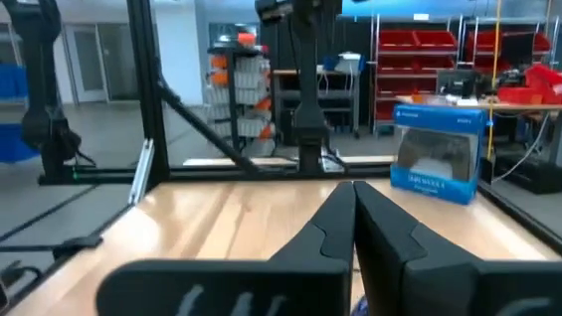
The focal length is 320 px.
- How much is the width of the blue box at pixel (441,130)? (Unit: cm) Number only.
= 15.8
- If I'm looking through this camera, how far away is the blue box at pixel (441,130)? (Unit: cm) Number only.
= 62.9
